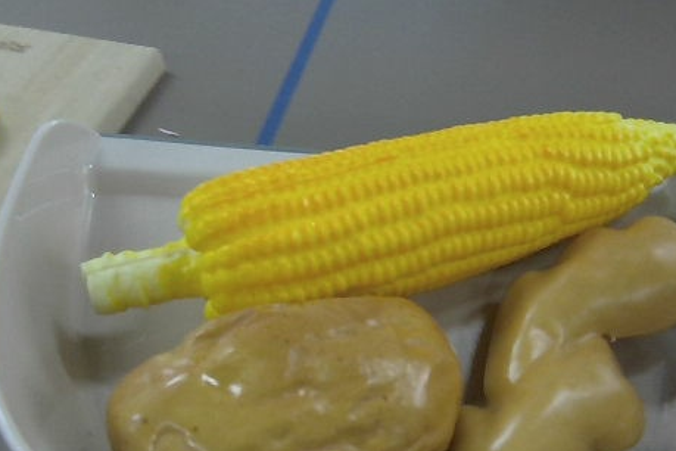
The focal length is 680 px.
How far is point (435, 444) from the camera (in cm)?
16.2
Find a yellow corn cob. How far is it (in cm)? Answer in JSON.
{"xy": [405, 215], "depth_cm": 19.3}
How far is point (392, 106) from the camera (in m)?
0.422
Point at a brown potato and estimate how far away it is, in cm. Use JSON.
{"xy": [237, 436], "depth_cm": 14.8}
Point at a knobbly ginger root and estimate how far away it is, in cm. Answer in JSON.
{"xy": [561, 406], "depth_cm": 18.0}
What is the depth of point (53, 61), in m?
0.431
